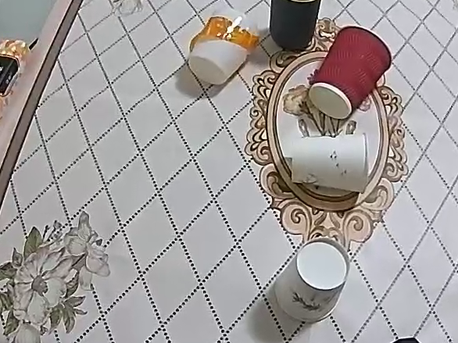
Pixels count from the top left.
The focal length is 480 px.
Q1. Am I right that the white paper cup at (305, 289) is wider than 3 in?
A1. no

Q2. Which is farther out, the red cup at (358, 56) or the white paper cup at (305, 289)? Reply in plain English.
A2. The red cup is further.

